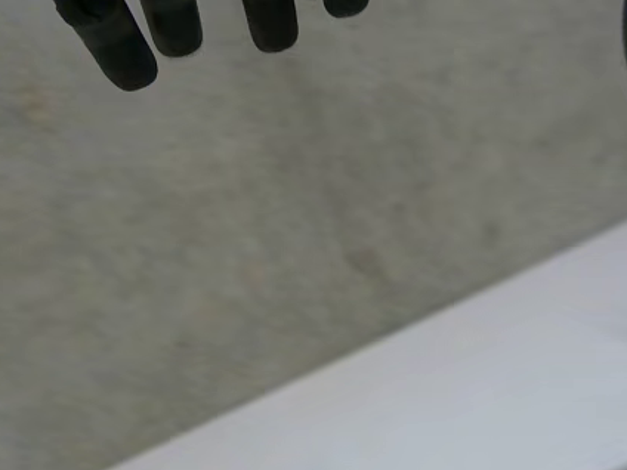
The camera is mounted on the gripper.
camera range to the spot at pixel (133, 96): 64.3 centimetres
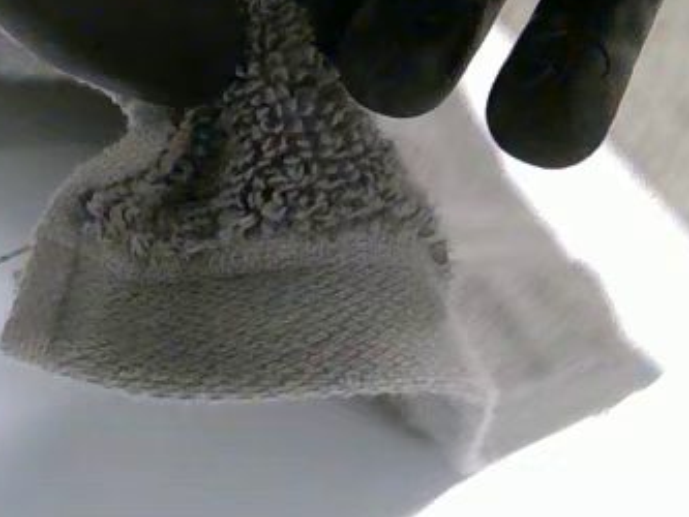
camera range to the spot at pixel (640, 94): 62.4 centimetres
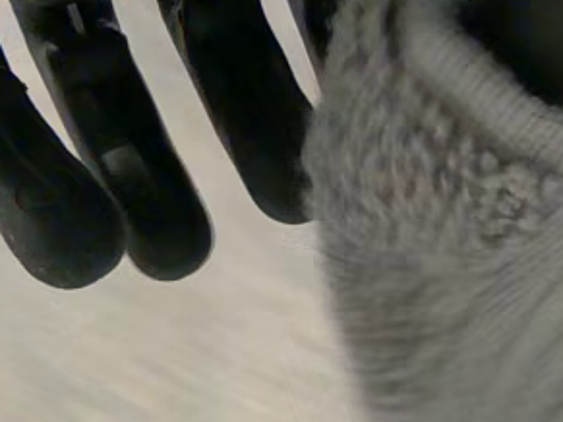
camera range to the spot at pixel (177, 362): 59.1 centimetres
